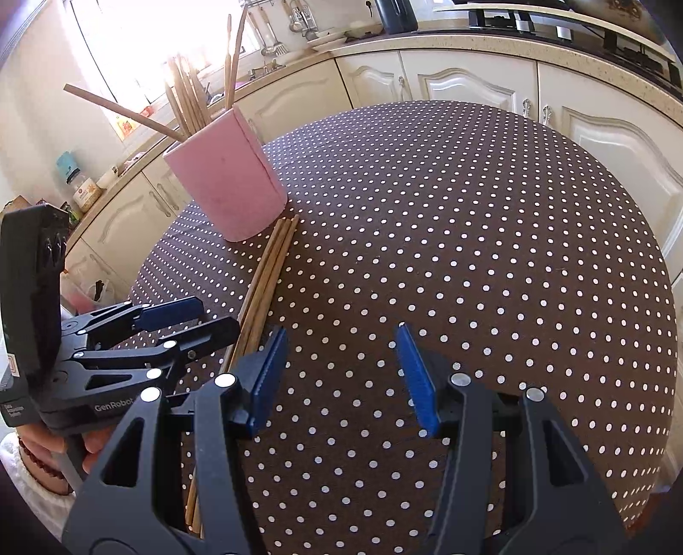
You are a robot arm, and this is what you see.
the surface at 380,273 observed depth: 156 millimetres
camera depth of the surface at 164,107: 961 millimetres
the surface at 252,77 depth from viewpoint: 1003 millimetres
the surface at 403,57 camera range: 520 millimetres
